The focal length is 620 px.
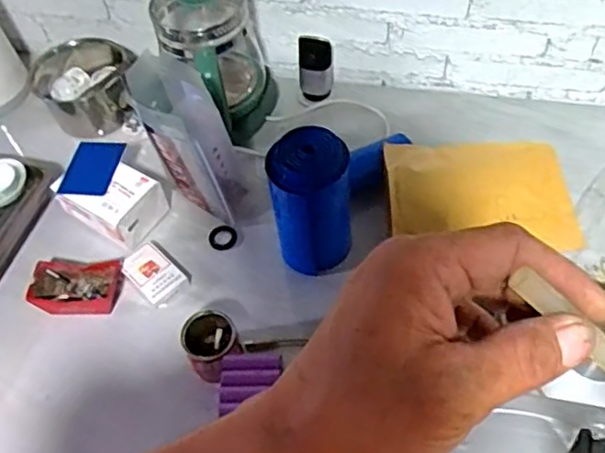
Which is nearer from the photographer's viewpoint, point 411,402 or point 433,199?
point 411,402

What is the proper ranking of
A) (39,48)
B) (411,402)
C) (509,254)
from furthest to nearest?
(39,48)
(509,254)
(411,402)

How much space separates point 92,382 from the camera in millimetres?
788

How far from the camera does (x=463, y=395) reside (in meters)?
0.22

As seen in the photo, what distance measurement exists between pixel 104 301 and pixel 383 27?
56.7cm

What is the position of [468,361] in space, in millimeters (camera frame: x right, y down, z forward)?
(60, 49, 222)

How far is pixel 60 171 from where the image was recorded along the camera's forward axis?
90.2 cm

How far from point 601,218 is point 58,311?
0.74 m

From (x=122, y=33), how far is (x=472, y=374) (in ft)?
3.26

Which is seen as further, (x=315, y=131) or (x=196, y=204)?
(x=196, y=204)

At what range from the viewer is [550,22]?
875mm

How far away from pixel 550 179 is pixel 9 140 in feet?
2.95

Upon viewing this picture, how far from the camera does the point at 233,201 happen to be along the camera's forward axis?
86.8 cm

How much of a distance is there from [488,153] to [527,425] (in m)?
0.61

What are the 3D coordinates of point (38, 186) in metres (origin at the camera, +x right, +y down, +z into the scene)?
(-0.384, -0.058, 0.895)

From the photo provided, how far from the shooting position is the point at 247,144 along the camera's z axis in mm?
955

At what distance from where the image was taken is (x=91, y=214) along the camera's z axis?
2.761 ft

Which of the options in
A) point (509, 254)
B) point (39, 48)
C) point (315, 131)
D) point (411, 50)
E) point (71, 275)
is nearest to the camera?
point (509, 254)

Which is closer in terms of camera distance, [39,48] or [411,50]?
[411,50]

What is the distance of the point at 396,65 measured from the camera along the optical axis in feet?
3.23

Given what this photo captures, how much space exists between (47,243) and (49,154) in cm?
29.6

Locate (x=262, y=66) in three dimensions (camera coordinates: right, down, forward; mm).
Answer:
(-62, -247, 948)

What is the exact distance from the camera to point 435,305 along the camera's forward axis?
0.23 m
